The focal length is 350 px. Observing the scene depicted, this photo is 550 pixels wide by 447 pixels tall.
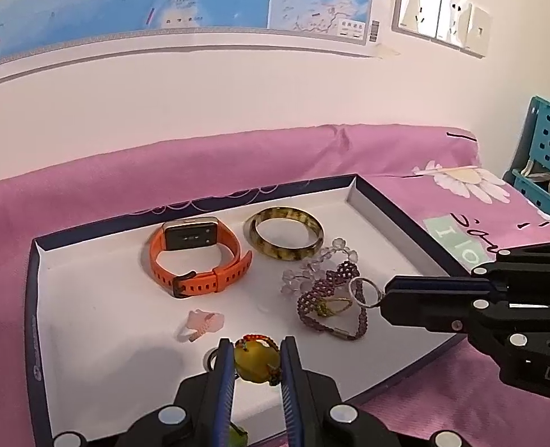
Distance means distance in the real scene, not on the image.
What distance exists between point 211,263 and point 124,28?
0.22 meters

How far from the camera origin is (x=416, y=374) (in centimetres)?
19.7

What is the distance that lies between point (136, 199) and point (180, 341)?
17.2cm

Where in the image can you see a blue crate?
(549, 163)

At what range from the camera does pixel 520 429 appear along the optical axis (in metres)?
0.16

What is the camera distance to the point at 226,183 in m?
0.36

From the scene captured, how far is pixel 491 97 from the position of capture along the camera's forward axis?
0.57m

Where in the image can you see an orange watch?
[198,261]

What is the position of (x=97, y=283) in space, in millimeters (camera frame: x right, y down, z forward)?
(-126, 41, 220)

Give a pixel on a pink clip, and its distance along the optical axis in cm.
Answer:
(202, 324), 20.4 cm

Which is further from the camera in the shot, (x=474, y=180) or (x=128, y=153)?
(x=474, y=180)

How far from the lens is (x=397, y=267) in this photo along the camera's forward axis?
0.28 m

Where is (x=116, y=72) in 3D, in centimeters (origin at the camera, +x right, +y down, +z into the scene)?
(-13.8, -13.9, 26.5)

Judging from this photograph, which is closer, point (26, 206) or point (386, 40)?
point (26, 206)

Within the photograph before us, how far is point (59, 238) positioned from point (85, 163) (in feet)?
0.31

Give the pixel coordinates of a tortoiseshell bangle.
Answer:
[285, 232]

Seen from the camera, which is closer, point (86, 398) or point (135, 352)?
point (86, 398)

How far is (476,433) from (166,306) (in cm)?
22.2

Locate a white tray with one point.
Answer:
[95, 326]

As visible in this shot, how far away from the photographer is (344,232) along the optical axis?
306 millimetres

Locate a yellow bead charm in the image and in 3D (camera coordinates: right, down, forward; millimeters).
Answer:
[255, 361], at (-7, 48, 114)

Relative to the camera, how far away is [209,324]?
0.674 feet

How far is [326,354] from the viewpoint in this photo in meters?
0.20
